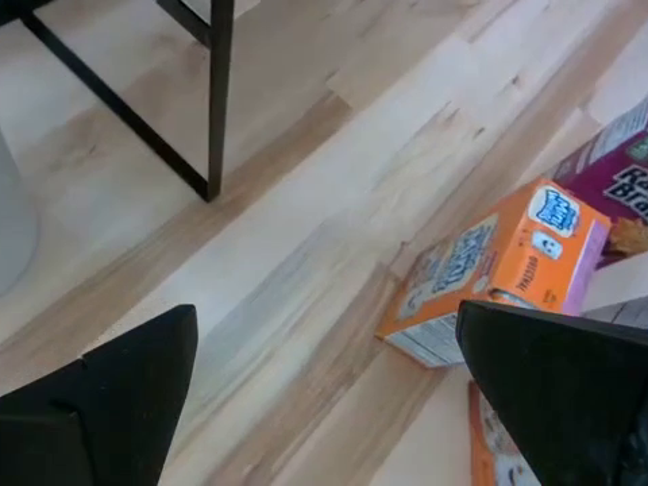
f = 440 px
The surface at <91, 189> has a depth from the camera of 279 mm.
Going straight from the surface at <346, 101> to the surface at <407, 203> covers 97 mm.
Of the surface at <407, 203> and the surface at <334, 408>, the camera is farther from the surface at <407, 203>.
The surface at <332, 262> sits 306 mm from the camera.
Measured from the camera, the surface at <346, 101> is 357 mm away.
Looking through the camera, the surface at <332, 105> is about 353 mm away.
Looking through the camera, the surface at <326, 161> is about 333 mm away.
